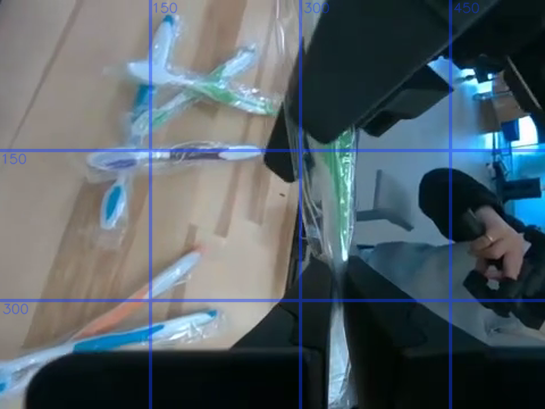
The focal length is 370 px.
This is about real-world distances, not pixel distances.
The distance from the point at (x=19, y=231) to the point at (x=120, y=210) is 2 inches.
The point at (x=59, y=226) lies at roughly 9 inches from the camera.
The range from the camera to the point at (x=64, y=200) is 10 inches.
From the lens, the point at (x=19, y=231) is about 9 inches away.
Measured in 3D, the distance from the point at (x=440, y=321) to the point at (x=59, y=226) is 9 inches.
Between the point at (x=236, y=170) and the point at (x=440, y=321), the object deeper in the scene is the point at (x=236, y=170).
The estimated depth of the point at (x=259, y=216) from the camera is 15 inches.
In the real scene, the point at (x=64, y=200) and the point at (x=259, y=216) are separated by 7 inches, point to point.
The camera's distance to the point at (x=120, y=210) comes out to 10 inches.
